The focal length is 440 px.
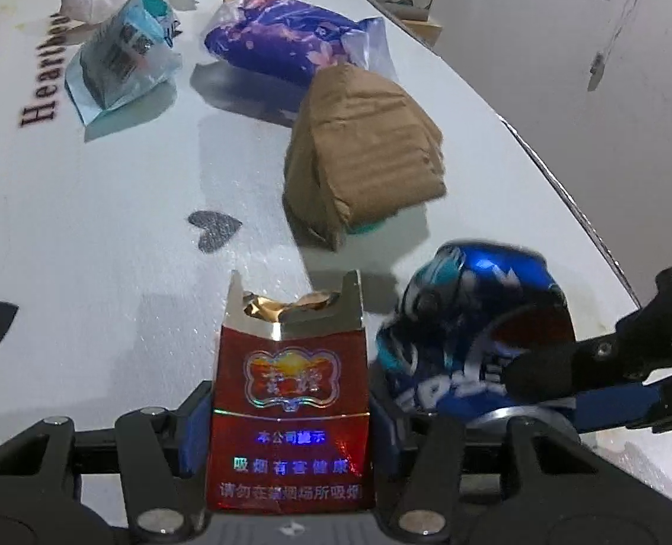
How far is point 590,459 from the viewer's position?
72 millimetres

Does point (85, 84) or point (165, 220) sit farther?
point (85, 84)

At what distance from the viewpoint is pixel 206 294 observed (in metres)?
0.19

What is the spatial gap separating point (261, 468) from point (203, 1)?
44.0cm

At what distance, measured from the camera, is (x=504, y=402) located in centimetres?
14.2

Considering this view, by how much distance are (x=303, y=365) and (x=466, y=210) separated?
169 mm

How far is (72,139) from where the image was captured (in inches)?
8.90

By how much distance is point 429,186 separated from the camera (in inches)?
7.10

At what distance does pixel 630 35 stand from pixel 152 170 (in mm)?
876

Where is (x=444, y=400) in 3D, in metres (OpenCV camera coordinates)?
(0.040, 0.046, 0.153)

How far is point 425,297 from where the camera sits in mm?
164

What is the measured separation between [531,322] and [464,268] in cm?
3.1

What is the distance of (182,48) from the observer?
1.015 ft

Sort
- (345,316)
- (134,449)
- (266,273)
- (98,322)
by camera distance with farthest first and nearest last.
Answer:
1. (266,273)
2. (98,322)
3. (345,316)
4. (134,449)

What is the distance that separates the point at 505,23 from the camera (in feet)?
2.92

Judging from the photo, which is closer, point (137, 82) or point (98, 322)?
point (98, 322)

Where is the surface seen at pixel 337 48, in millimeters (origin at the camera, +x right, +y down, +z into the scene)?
(4, -143, 256)

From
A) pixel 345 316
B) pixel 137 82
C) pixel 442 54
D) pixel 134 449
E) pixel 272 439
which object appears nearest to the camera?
pixel 134 449

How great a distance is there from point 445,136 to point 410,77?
0.267 feet

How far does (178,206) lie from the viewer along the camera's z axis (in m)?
0.21

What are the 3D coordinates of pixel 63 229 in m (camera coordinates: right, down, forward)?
(-0.133, -0.022, 0.188)

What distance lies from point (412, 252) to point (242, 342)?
122 millimetres
